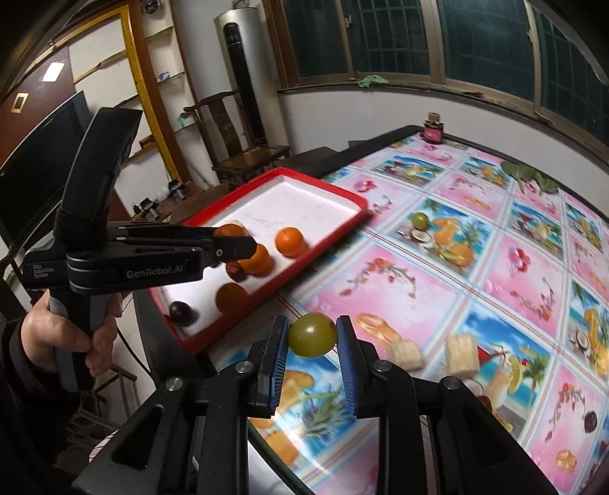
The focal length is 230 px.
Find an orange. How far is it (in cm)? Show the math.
Position in the image: (290, 245)
Edges: (279, 252), (300, 231)
Apparent span = sqrt((300 - 279)^2 + (252 - 231)^2) = 30 px
Actual span ≈ 3.5 cm
Distance = focal length * actual span / apparent span = 230 * 3.5 / 30 = 26.8 cm
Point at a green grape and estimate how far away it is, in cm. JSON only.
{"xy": [311, 336], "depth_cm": 11.2}
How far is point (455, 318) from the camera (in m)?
0.204
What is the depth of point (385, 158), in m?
0.486
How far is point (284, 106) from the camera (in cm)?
182.4
